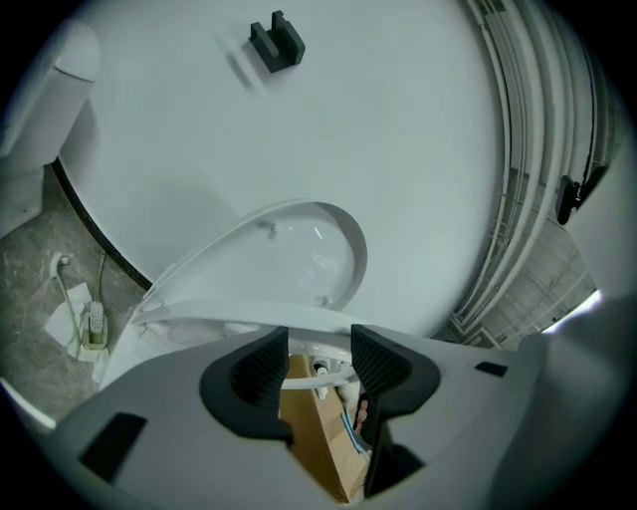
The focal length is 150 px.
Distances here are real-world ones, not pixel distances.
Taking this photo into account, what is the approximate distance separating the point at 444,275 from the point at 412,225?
881mm

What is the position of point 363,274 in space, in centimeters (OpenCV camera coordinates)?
(13.0, 5.5, 41.0)

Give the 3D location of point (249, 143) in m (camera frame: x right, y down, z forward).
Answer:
(-0.204, -0.333, 0.367)

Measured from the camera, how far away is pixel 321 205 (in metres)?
0.305

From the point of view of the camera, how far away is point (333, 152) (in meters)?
0.442

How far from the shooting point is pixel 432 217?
0.715 meters

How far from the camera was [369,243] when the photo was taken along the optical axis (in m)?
0.673

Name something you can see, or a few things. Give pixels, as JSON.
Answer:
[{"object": "toilet brush", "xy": [92, 324]}]

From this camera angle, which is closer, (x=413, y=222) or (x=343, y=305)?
(x=343, y=305)

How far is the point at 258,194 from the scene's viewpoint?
45.6 centimetres

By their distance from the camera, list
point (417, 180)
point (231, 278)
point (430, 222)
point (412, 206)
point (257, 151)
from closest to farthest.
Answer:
point (231, 278) → point (257, 151) → point (417, 180) → point (412, 206) → point (430, 222)

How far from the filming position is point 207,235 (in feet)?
1.546

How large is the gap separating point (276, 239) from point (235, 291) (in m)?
0.155

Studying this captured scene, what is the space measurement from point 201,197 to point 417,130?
856 millimetres

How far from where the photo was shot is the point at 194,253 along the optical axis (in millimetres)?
225

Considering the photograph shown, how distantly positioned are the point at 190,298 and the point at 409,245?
37.65 inches

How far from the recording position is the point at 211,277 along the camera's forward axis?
282 millimetres

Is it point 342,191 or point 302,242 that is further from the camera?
point 342,191
